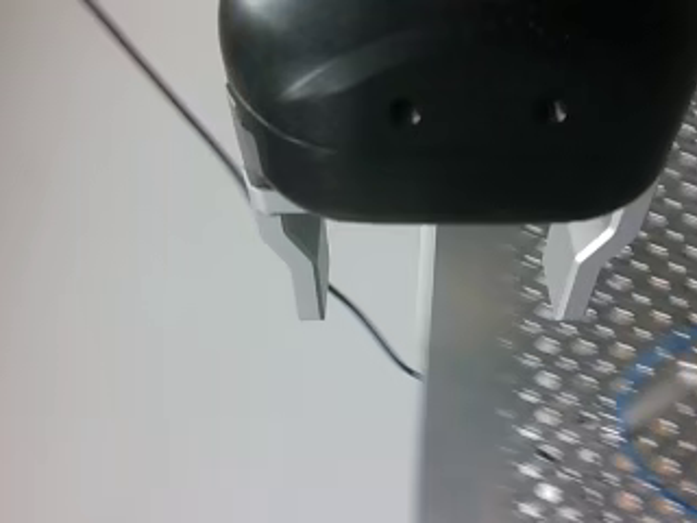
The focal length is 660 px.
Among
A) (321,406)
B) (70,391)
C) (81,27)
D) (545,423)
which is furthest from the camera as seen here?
(81,27)

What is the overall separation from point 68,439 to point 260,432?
12.5cm

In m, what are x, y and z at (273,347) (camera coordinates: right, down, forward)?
(-0.047, 0.054, 0.415)

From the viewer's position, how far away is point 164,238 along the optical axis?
45.8cm

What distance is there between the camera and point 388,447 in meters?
0.378

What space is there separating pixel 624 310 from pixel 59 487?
1.167 ft

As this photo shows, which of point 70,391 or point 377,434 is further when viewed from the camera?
point 70,391

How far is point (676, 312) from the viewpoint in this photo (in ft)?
1.200

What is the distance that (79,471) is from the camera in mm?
416

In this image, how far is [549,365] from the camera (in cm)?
37.1

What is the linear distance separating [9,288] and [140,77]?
6.99 inches

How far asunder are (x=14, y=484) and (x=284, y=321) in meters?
0.195

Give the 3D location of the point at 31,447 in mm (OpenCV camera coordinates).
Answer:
(-199, 118, 428)

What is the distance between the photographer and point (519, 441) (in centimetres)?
36.1

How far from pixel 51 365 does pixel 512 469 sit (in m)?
0.301

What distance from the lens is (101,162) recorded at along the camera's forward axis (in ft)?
1.606

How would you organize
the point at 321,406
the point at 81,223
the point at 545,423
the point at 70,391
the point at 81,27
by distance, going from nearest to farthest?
the point at 545,423
the point at 321,406
the point at 70,391
the point at 81,223
the point at 81,27

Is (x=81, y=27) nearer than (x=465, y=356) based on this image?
No

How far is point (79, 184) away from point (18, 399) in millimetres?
153

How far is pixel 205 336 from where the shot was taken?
16.85 inches

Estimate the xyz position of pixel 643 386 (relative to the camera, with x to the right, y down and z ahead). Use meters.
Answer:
(0.164, 0.069, 0.357)

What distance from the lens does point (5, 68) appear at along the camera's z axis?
53.7cm

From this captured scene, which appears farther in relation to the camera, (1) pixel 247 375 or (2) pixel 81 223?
(2) pixel 81 223
